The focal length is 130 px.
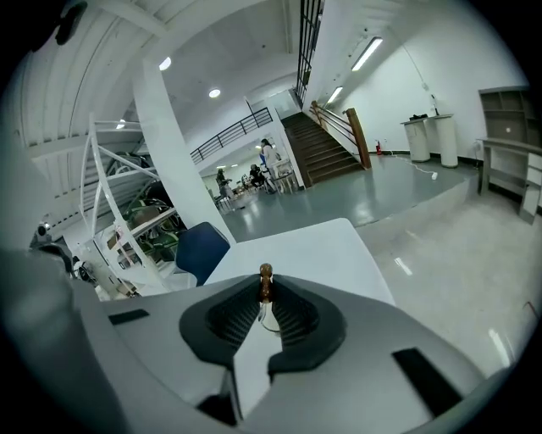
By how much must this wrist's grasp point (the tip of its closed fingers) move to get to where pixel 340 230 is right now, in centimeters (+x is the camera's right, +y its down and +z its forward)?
(28.4, 1.1, 36.4)

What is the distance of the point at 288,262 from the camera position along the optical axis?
17.39 inches

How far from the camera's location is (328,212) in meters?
1.546

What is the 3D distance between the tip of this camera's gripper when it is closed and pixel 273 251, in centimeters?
44.3

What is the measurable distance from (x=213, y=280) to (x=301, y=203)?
1924 millimetres

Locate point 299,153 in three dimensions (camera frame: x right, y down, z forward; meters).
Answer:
(0.612, -1.306, 2.510)

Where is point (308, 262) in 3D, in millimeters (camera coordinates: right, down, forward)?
(127, 157, 401)

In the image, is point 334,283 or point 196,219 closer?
point 334,283

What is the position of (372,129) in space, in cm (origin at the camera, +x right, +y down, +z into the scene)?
(313.0, -263.5, 287.1)

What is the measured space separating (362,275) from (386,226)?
934mm

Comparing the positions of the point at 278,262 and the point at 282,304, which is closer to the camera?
the point at 282,304

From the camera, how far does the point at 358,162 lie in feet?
8.305

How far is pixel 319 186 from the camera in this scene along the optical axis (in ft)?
8.401

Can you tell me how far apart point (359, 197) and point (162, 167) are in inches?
85.99

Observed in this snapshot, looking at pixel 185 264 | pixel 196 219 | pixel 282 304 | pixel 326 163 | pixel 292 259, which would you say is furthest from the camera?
pixel 326 163

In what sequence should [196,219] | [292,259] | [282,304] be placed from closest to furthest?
1. [282,304]
2. [292,259]
3. [196,219]

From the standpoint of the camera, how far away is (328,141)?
3.408m

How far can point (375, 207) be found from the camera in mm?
1158

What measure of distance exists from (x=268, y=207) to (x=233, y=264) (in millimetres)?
2271

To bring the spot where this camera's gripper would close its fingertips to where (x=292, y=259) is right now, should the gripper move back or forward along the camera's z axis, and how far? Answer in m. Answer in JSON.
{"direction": "forward", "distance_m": 0.338}

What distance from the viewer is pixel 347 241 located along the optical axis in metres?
0.404

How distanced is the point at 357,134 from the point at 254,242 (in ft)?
10.075

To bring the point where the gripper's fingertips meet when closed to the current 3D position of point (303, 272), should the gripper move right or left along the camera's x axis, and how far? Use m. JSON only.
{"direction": "right", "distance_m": 0.110}

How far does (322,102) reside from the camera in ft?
12.360

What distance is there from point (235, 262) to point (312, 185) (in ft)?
8.446

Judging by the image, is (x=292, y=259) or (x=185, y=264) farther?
(x=185, y=264)

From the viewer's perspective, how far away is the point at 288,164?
2.955 metres
